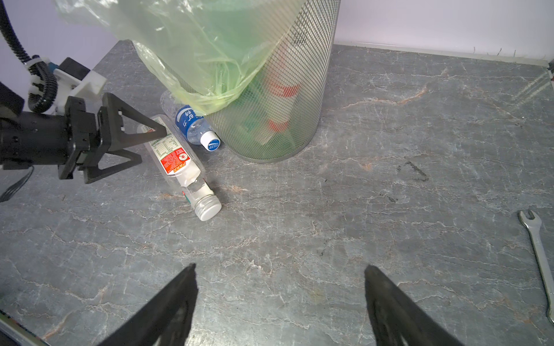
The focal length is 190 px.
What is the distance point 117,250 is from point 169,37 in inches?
14.51

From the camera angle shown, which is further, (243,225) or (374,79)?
(374,79)

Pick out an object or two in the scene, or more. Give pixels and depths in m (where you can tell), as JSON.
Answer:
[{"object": "blue label", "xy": [193, 125], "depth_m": 0.361}, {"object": "red-and-white label", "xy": [177, 161], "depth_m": 0.326}, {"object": "wrench", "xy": [540, 254]}]

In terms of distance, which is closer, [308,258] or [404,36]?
[308,258]

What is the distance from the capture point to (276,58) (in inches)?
7.42

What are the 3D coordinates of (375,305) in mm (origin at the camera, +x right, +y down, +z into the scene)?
(45, 60, 91)

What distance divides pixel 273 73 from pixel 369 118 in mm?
267

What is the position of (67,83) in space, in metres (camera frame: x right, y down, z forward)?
(-0.269, -0.101, 0.247)

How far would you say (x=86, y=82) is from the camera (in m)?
0.258

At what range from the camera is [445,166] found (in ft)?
1.096

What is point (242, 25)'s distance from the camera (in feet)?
0.439

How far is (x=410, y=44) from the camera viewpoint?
0.479m

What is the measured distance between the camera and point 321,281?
28.5 cm

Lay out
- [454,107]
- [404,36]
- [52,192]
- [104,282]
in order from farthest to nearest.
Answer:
[404,36], [52,192], [454,107], [104,282]

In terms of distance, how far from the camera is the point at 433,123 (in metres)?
0.371

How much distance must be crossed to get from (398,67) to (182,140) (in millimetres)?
485

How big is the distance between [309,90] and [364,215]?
203 millimetres

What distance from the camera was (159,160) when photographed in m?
0.330
